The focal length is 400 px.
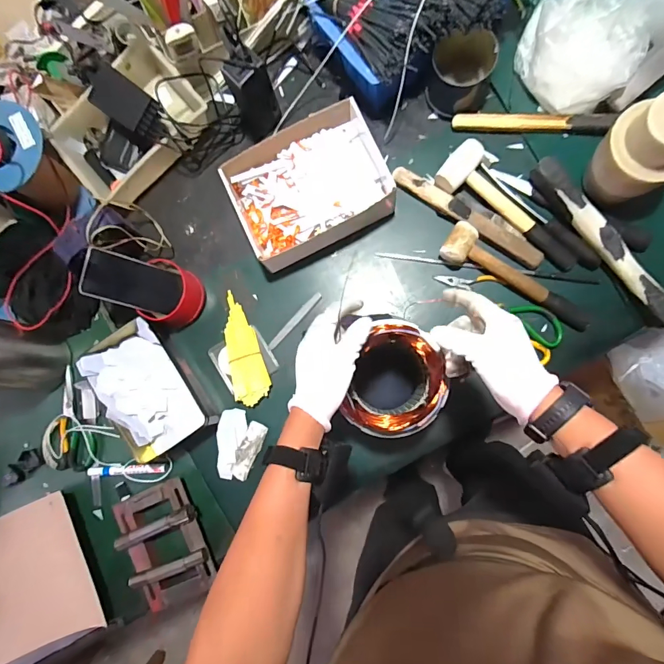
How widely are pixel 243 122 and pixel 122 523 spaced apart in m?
0.736

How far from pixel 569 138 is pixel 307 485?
69.1cm

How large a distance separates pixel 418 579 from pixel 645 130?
614mm

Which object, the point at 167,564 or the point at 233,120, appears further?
the point at 233,120

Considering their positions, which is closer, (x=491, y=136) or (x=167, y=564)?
(x=167, y=564)

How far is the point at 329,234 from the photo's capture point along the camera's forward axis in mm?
699

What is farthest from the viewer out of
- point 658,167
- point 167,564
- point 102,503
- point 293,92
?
point 293,92

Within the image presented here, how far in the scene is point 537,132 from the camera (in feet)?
2.336

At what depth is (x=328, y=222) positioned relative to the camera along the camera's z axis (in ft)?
2.277

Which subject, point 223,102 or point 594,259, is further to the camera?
point 223,102

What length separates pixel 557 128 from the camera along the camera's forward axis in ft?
2.254

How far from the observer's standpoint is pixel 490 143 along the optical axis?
2.369 feet

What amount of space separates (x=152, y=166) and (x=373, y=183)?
1.284 ft

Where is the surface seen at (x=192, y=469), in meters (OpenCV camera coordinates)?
(-0.252, 0.250, 0.693)

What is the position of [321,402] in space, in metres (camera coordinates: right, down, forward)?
(-0.012, 0.083, 0.450)

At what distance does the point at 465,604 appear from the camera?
0.306m

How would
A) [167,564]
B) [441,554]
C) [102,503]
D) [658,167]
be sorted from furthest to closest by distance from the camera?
[102,503]
[167,564]
[658,167]
[441,554]

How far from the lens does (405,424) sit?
0.511 meters

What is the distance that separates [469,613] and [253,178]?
68.2 centimetres

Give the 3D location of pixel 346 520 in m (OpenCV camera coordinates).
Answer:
(0.048, 0.651, 1.309)

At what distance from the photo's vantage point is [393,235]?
0.718 metres

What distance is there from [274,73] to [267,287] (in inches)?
15.08

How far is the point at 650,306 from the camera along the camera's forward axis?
24.86 inches
